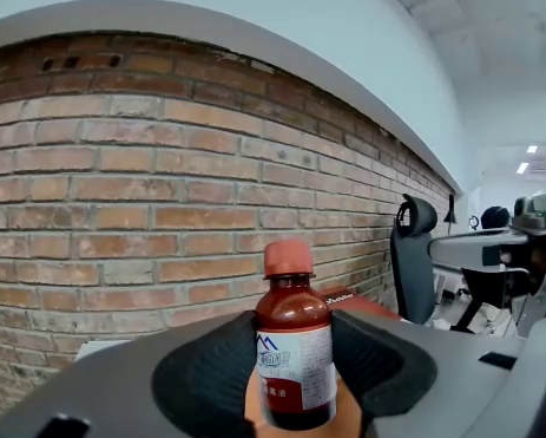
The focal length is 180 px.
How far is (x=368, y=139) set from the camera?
62.1 cm

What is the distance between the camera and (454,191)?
1.450m

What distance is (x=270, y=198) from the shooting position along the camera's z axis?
17.64 inches

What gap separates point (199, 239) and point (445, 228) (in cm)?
218.3

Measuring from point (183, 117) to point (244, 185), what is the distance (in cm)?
20.3

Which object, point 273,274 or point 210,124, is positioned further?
point 210,124

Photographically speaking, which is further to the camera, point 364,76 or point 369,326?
point 364,76

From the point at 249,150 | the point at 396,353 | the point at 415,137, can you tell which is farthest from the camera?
the point at 415,137

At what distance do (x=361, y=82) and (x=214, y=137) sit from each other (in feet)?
1.368

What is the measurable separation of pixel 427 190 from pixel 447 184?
73.8 centimetres

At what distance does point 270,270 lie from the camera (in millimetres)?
95

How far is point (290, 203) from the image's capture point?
47.7 cm

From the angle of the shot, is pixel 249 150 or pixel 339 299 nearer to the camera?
pixel 249 150

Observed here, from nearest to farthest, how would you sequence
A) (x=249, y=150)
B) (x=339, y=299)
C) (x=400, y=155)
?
1. (x=249, y=150)
2. (x=339, y=299)
3. (x=400, y=155)

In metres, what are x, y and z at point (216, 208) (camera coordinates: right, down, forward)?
(-0.125, -0.024, 0.388)

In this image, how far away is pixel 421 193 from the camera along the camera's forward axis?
93.2cm

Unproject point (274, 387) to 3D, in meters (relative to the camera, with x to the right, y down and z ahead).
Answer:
(-0.001, 0.089, 0.073)

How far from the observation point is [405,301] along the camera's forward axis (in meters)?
0.471

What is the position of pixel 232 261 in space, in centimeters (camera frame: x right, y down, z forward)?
(-9.6, 10.0, 41.3)

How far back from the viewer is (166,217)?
13.42 inches

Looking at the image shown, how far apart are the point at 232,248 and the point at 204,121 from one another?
0.294 m

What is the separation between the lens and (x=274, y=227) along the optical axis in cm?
45.8

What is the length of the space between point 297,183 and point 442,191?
67.06 inches
